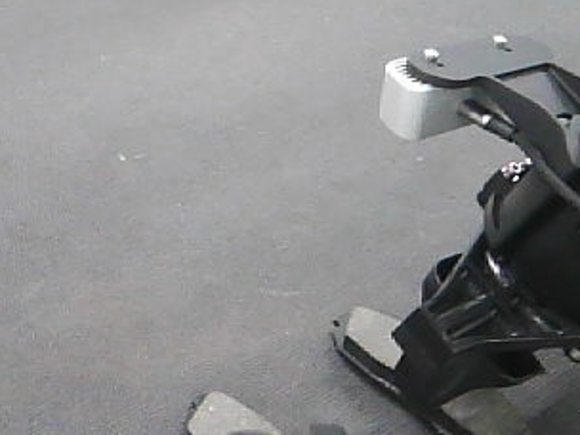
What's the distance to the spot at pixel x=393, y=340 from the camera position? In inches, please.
It's about 15.7 in away.
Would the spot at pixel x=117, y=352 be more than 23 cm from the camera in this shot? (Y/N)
Y
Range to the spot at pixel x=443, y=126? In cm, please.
Estimated at 34.4 cm.
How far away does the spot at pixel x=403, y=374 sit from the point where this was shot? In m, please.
Somewhere near 0.404 m.
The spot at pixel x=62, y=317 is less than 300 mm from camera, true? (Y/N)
N
